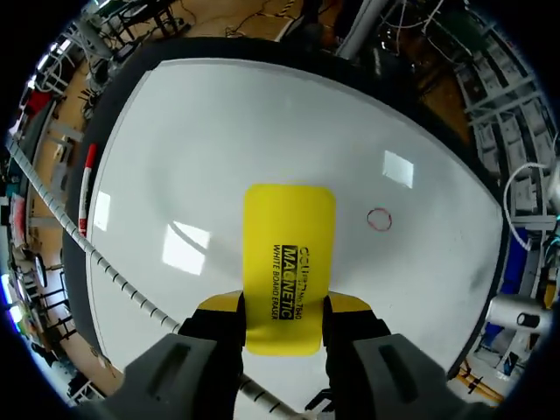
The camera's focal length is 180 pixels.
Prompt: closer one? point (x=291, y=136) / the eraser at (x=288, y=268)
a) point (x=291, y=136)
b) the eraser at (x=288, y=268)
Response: b) the eraser at (x=288, y=268)

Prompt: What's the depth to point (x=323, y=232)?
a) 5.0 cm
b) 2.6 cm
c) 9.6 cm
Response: c) 9.6 cm

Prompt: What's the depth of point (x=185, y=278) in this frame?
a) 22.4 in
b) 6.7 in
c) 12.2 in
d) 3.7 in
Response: b) 6.7 in

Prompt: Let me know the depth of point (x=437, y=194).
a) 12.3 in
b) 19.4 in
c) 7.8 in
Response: c) 7.8 in

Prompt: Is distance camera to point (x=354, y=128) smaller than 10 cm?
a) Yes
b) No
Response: b) No

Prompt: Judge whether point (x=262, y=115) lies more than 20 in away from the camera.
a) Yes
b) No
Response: b) No

